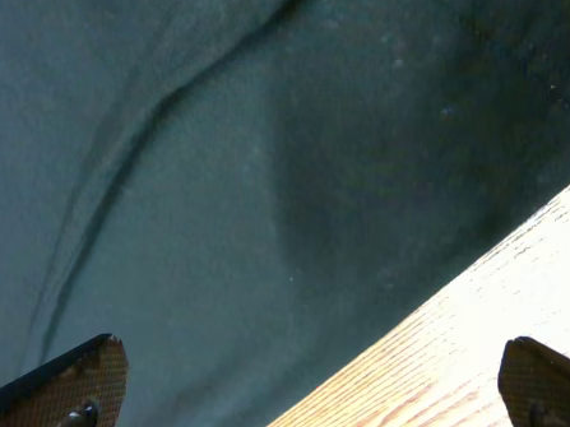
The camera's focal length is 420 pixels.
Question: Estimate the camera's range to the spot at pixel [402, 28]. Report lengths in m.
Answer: 0.132 meters

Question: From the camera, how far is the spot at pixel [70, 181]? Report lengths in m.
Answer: 0.203 meters

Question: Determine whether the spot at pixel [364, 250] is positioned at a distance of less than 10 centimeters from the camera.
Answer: No

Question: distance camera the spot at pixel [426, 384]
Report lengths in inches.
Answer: 7.9 inches

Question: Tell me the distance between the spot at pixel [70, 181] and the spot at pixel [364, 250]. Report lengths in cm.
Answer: 14.1 centimeters

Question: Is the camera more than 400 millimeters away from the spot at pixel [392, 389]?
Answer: No

